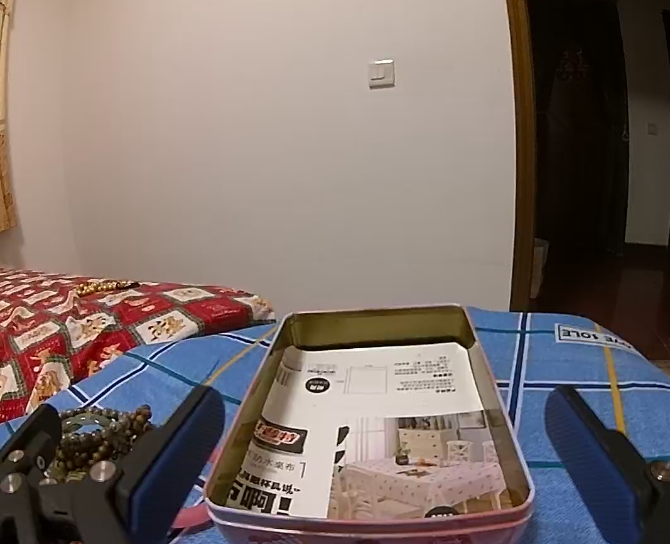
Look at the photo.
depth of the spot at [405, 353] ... 32 cm
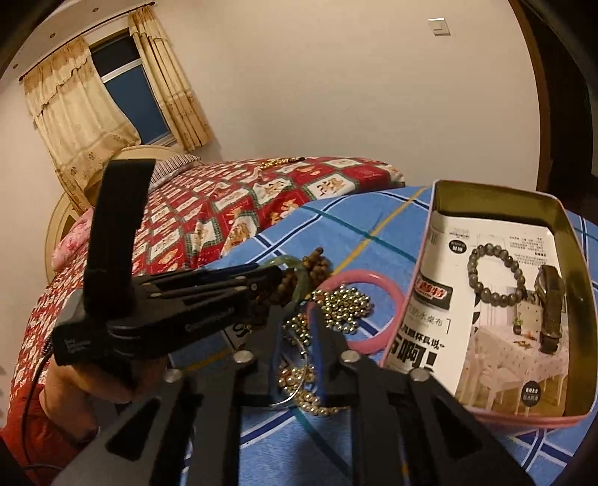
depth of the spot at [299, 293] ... 19 cm
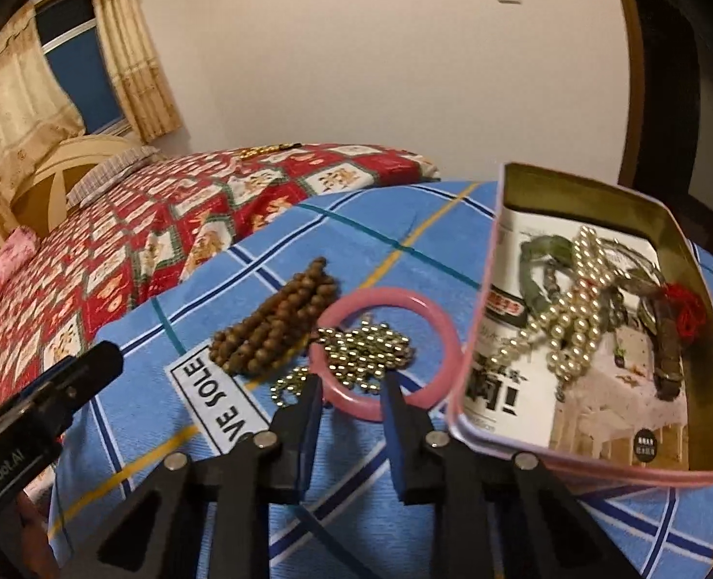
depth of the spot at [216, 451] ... 12 cm
